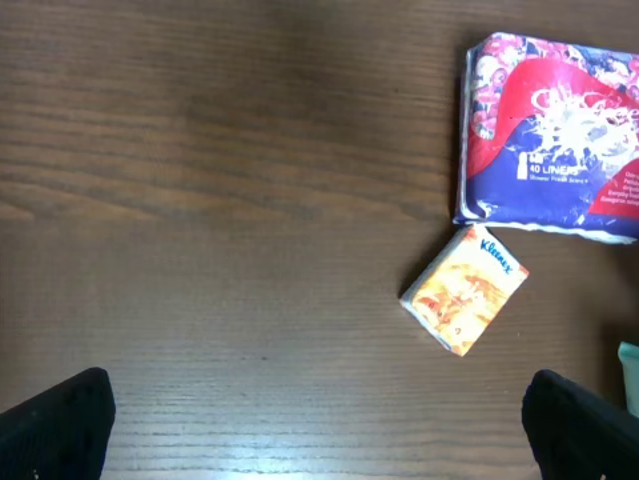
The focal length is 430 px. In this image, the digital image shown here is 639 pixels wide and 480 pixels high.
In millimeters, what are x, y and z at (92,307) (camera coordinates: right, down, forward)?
(-145, 43, 273)

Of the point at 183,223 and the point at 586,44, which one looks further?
the point at 586,44

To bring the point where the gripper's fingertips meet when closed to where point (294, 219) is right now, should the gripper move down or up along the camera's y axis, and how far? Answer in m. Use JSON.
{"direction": "up", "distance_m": 0.048}

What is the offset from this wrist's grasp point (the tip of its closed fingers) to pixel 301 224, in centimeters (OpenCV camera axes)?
(-1.1, -4.5, 20.4)

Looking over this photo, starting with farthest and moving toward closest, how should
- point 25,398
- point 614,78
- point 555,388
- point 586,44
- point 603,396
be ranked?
point 586,44, point 603,396, point 614,78, point 25,398, point 555,388

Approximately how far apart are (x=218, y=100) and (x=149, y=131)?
51 millimetres

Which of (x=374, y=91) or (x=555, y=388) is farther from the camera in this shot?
(x=374, y=91)

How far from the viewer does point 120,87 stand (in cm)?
28.8

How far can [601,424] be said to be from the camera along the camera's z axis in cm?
7.0

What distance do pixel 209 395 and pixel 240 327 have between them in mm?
48

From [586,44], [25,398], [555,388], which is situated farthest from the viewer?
[586,44]

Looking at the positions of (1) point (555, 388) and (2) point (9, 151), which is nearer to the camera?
(1) point (555, 388)

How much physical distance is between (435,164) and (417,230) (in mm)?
51

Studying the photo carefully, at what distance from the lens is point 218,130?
0.296 metres

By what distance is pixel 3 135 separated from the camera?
27.4 centimetres

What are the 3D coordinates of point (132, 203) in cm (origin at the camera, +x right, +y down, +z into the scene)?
(-12.3, -2.4, 28.3)

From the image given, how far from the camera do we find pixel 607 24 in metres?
0.354

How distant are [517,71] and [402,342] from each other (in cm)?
19.3

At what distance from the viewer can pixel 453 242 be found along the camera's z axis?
11.57 inches

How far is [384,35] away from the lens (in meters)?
0.321

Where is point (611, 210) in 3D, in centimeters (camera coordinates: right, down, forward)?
(18.8, -1.9, 27.7)

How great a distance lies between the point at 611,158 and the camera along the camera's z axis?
0.275m

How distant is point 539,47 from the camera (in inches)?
10.90

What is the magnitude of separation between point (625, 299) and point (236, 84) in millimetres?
335

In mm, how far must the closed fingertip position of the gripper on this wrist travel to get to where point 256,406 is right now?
207

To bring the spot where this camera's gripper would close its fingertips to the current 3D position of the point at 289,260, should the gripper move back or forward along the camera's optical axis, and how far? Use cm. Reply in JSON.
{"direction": "forward", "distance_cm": 20.1}

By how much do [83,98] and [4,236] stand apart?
102 mm
